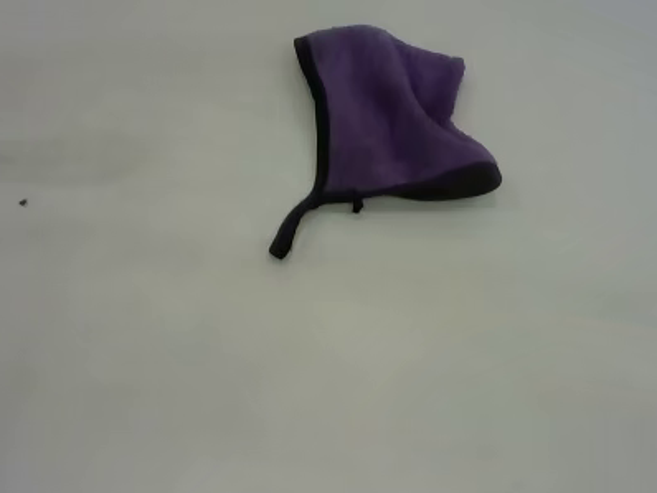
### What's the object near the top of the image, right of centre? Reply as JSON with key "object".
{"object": "purple fabric item with black trim"}

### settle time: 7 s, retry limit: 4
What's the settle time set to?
7 s

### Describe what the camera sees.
A crumpled piece of fabric with dark edging and a short strap lies on a plain, pale surface.

### If you measured straight from the rag located at (392, 121) to the point at (259, 27) with a ruler, what would you get, in centimetres? Digits only.
11.7

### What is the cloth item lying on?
a pale, plain surface

